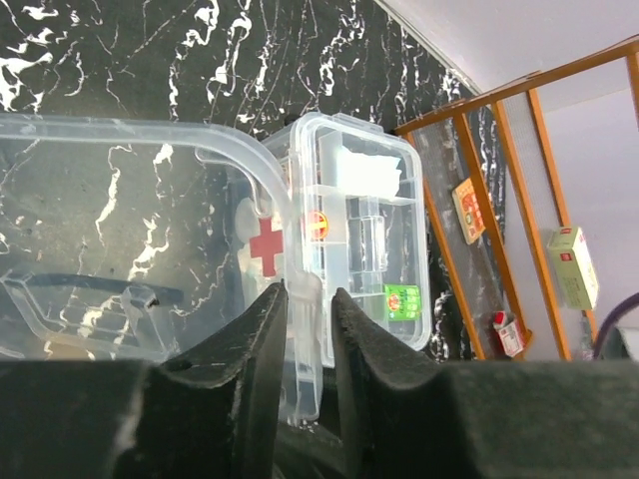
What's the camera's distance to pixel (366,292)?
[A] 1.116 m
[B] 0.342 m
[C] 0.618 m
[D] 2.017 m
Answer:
[B]
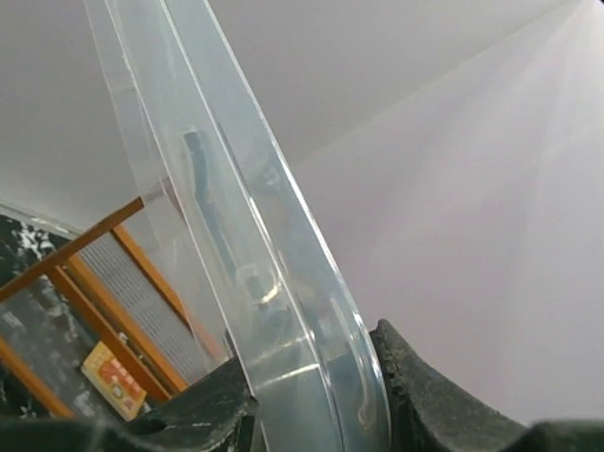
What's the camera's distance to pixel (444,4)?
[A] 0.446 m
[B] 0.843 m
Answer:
[B]
